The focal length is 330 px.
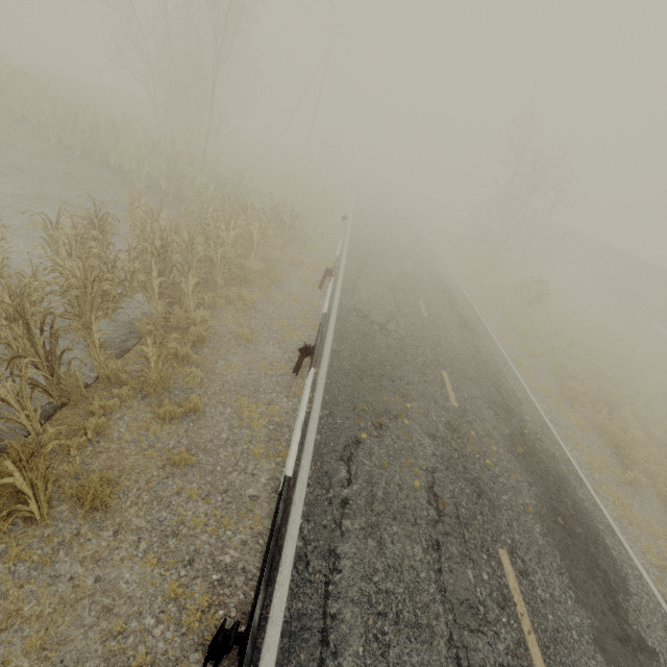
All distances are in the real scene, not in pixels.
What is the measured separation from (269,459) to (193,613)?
2.30 metres

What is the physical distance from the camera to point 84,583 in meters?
3.68

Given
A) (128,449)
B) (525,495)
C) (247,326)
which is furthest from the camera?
(247,326)

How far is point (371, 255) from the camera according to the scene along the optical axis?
681 inches

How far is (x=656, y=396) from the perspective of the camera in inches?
646

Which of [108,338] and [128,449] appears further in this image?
[108,338]

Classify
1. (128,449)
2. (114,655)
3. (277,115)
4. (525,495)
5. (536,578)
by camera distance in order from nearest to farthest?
(114,655) → (128,449) → (536,578) → (525,495) → (277,115)

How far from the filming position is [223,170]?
62.7 feet

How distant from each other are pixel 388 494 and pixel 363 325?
572 cm

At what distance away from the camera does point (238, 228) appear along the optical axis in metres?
10.2

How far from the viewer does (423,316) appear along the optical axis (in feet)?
42.9

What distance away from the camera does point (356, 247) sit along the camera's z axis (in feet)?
58.0

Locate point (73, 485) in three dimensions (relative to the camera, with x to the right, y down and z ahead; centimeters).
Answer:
(-310, 181, 397)

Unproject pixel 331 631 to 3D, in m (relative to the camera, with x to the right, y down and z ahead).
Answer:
(-0.02, 3.56, 3.99)

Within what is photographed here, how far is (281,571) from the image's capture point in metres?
4.34

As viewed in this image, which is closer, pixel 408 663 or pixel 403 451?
pixel 408 663

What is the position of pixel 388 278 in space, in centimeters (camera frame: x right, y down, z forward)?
(250, -250, 1521)

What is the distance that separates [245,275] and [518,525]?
31.5 ft

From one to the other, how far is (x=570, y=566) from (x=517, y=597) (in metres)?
1.71

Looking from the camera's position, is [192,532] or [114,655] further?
[192,532]
